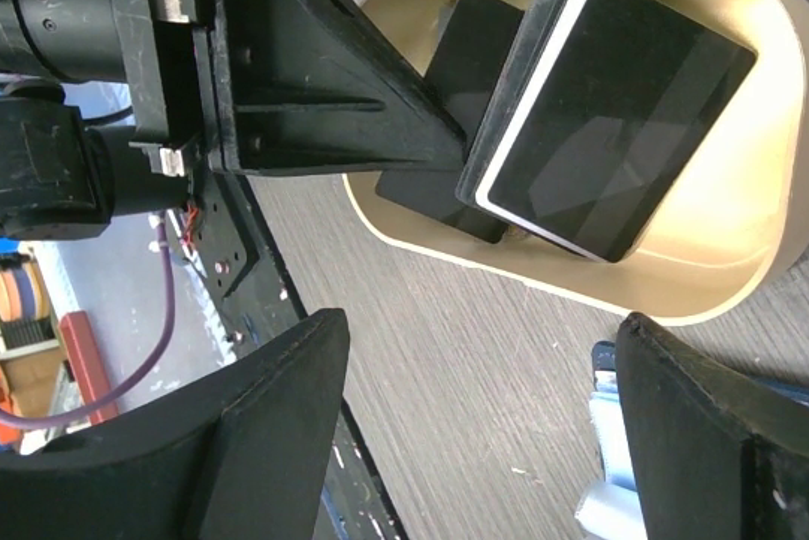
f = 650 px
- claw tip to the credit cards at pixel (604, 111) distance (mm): 94
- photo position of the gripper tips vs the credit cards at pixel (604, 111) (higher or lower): lower
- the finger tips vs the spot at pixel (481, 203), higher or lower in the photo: lower
